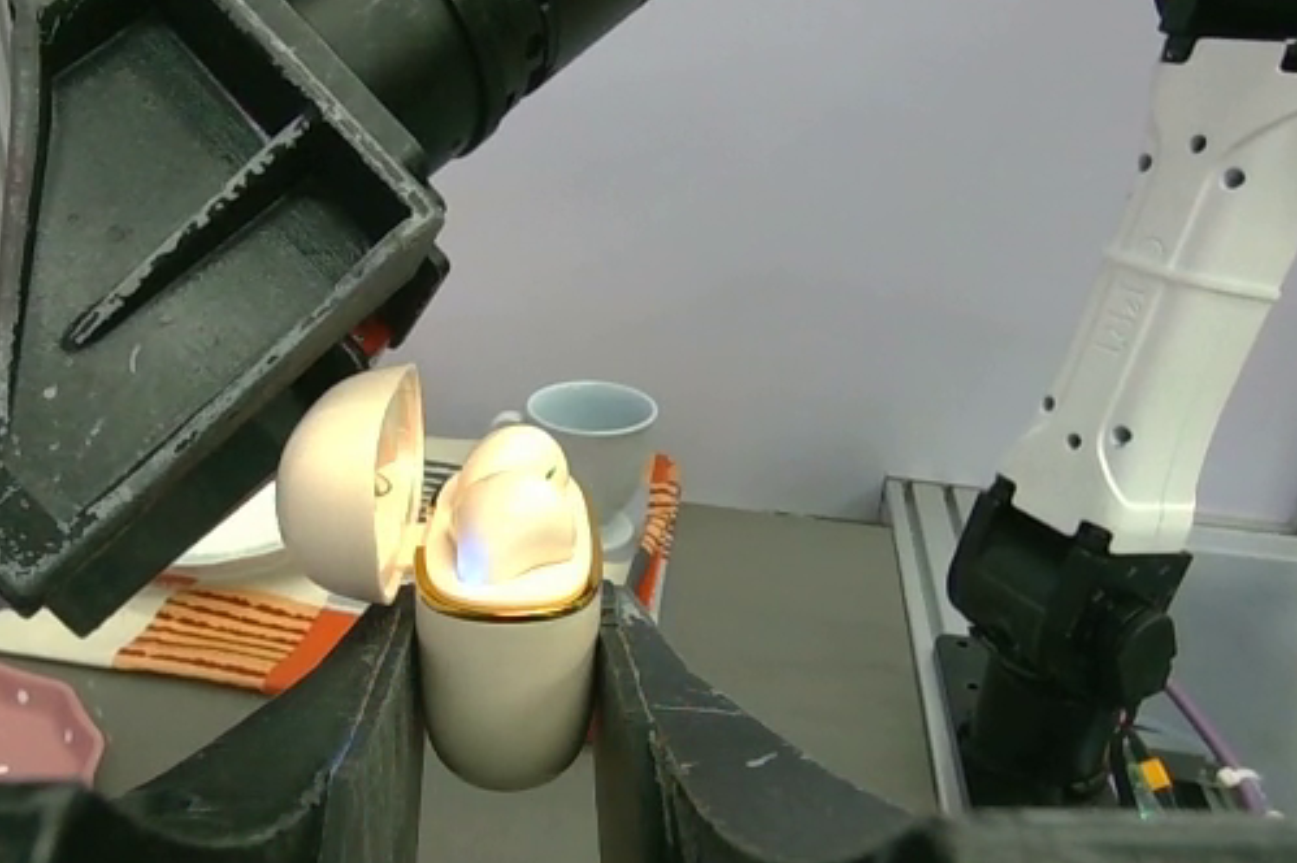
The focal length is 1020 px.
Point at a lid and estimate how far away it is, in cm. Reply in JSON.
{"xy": [352, 461], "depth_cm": 11.5}
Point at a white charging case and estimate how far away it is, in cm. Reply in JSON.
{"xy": [508, 648], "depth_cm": 11.3}
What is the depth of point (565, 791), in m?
0.50
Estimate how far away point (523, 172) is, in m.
0.74
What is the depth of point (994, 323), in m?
0.73
